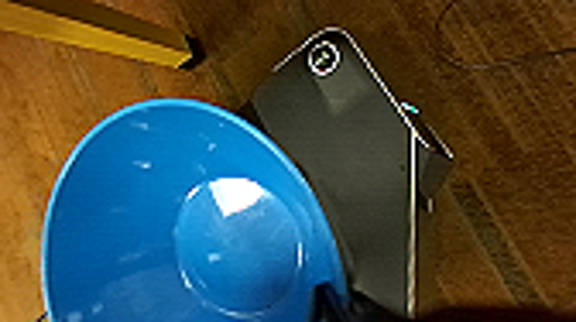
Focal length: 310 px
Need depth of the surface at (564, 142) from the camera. ~25.1 inches
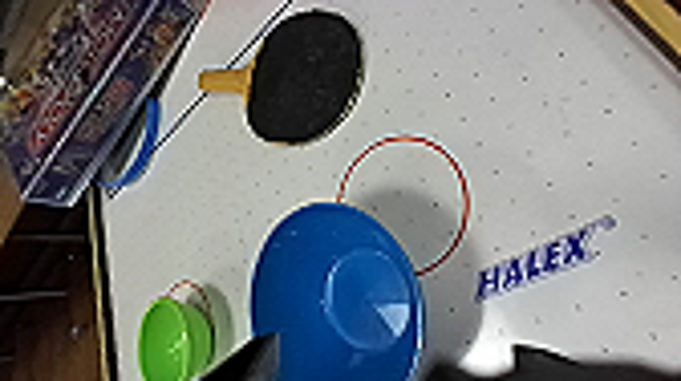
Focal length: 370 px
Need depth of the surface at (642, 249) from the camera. ~8.3 inches
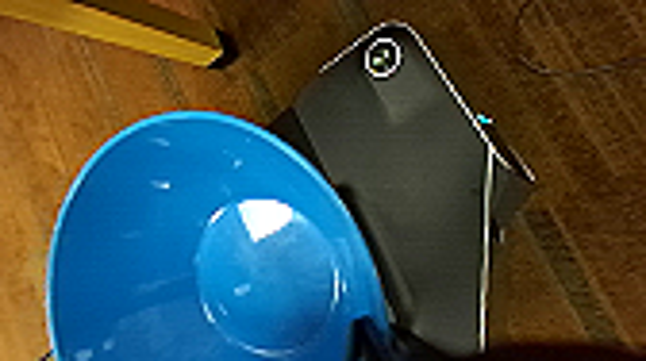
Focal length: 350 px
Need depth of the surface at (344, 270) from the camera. ~6.1 inches
